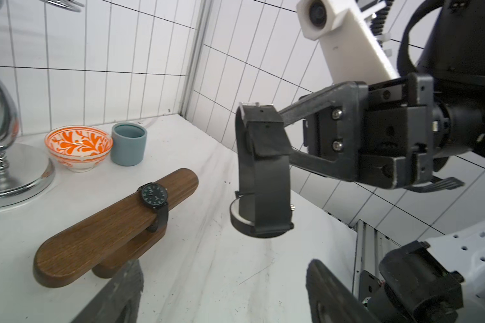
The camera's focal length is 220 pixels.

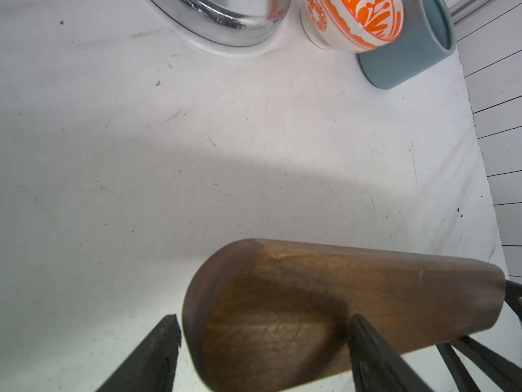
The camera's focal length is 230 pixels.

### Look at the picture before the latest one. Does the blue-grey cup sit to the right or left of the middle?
Left

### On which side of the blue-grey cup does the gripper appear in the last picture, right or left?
Left

